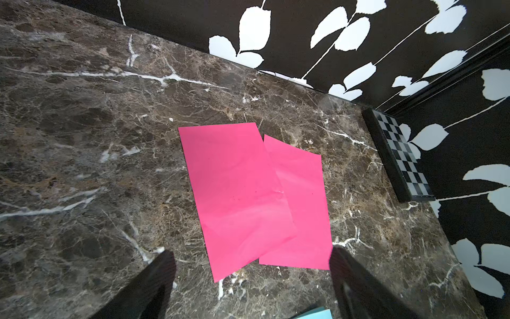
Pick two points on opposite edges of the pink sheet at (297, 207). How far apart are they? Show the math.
True size ≈ 20.9 cm
Edges: (295, 266), (300, 149)
Apparent size = √((300 − 295)² + (266 − 149)²) = 117 px
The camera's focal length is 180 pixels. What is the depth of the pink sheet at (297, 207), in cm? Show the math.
Depth = focal length × true size / apparent size = 180 × 20.9 / 117 = 32.2 cm
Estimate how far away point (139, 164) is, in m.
0.237
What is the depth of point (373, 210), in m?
0.418
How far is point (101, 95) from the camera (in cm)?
25.1
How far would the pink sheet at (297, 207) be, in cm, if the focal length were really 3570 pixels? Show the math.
Depth = focal length × true size / apparent size = 3570 × 20.9 / 117 = 637.7 cm
